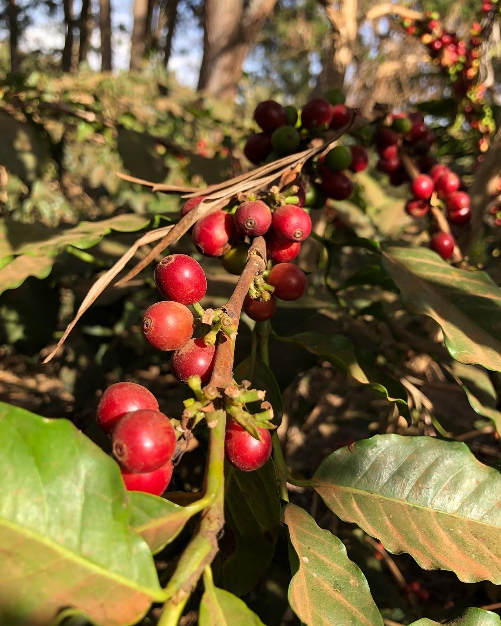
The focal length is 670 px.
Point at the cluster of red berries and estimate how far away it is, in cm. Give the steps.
Pixel: (138, 436)
Edges: (118, 382), (160, 494)
Apparent size = sqrt((160 - 118)^2 + (494 - 382)^2) = 120 px
Physical size ≈ 2.8 cm
Distance from the camera = focal length * physical size / apparent size = 670 * 2.8 / 120 = 15.6 cm
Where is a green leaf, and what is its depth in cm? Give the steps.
Pixel: (249, 527)
Edges: (239, 594), (269, 460)
Apparent size = sqrt((269 - 239)^2 + (594 - 460)^2) = 137 px
Physical size ≈ 4.1 cm
Distance from the camera = focal length * physical size / apparent size = 670 * 4.1 / 137 = 20.1 cm
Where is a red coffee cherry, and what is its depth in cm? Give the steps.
Pixel: (143, 440)
Edges: (117, 459), (170, 422)
Apparent size = sqrt((170 - 117)^2 + (459 - 422)^2) = 65 px
Physical size ≈ 1.5 cm
Distance from the camera = focal length * physical size / apparent size = 670 * 1.5 / 65 = 15.5 cm
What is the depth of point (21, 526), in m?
0.14
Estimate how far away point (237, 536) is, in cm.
20.2
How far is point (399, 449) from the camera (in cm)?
21.5
